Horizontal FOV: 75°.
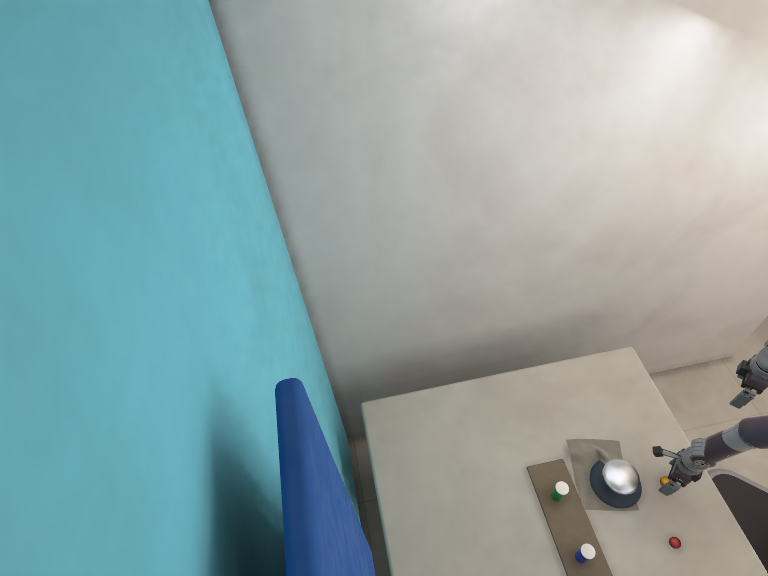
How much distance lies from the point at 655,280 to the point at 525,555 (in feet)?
3.702

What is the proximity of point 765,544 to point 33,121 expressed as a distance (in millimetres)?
2556

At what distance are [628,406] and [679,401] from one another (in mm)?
987

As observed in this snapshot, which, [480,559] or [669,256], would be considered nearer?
[480,559]

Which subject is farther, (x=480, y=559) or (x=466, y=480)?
(x=466, y=480)

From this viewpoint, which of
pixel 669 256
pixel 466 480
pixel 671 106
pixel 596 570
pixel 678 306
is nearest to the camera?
pixel 671 106

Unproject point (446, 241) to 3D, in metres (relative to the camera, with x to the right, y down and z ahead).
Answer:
(0.192, -0.143, 1.532)

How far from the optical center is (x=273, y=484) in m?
0.676

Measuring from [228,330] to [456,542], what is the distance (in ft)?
4.191

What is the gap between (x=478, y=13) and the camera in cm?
101.9

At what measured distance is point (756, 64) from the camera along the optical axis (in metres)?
1.249

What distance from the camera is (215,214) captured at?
0.644 meters

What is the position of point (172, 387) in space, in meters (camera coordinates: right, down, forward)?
(-0.166, 0.078, 0.392)

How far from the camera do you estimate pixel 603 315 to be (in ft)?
6.789

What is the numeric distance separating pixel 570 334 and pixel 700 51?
121.9 cm

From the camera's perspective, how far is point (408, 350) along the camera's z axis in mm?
1983

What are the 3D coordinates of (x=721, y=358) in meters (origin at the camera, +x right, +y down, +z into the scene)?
(1.804, 0.377, 2.671)

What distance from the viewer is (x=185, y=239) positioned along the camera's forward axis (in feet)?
1.635

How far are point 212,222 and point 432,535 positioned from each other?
1.331 meters

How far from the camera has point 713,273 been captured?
1.981m

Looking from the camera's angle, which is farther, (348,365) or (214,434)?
(348,365)

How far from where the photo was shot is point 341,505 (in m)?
0.622

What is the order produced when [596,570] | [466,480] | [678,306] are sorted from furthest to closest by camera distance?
[678,306]
[466,480]
[596,570]
